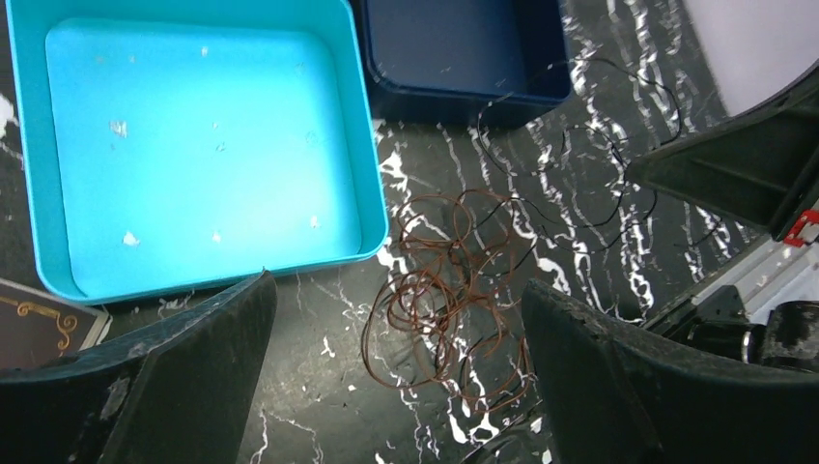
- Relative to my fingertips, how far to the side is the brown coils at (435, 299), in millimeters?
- 29 mm right.
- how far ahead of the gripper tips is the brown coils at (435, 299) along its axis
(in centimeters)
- 9.6 cm.
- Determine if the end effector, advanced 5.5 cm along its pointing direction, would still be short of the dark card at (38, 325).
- No.
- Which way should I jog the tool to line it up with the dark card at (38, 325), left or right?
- Left.
